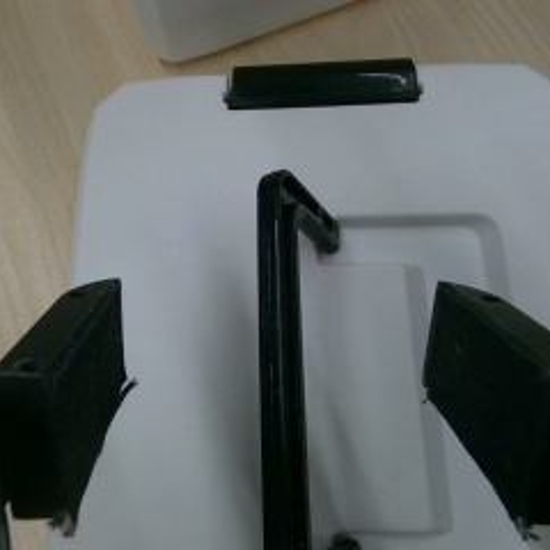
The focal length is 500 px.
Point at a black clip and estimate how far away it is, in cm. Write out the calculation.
Location: (324, 83)
Endpoints: (227, 89), (415, 79)
Apparent size = sqrt((415 - 227)^2 + (89 - 79)^2) = 188 px
Physical size: about 6.8 cm
Distance = focal length * physical size / apparent size = 500 * 6.8 / 188 = 18.1 cm
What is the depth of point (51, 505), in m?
0.072
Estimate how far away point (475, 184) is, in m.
0.167
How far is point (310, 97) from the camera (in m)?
0.181
